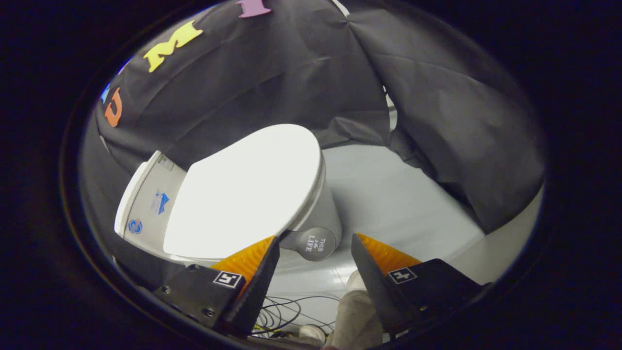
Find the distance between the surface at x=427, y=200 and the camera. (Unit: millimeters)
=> around 422 mm
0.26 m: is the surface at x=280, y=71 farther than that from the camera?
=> yes
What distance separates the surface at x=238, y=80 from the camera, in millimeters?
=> around 601 mm
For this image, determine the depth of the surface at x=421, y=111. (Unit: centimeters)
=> around 37.0 cm
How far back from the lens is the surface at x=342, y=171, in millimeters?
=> around 653 mm
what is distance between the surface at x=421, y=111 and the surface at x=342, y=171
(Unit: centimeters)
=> around 42.0 cm
